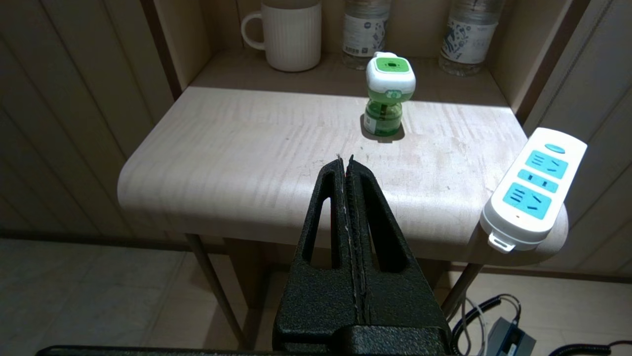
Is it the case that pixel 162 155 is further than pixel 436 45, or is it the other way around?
pixel 436 45

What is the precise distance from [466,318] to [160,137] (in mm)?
973

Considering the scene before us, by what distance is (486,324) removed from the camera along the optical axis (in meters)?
0.956

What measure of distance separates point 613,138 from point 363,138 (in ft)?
2.156

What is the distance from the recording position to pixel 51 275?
3.494 feet

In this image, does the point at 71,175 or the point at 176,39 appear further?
the point at 71,175

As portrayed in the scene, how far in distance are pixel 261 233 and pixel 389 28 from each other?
1.325ft

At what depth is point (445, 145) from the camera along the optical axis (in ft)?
1.258

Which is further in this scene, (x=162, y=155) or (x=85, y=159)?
(x=85, y=159)

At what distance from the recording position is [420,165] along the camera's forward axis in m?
0.358

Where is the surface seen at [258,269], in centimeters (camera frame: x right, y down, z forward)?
(-18.2, 27.0, 99.0)

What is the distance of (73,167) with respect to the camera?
0.880 metres

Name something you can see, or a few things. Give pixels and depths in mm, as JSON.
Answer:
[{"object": "table", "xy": [207, 163], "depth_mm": 361}, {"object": "strip", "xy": [533, 188], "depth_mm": 289}, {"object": "mug", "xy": [289, 31], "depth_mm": 471}]

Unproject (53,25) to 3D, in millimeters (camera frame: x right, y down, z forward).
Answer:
(-504, -297, 611)

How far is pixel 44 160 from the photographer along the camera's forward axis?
871mm

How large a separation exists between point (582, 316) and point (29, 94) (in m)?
1.601

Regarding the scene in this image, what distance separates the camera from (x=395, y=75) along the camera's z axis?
34.3 cm

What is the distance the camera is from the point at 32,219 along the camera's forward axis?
1078 mm
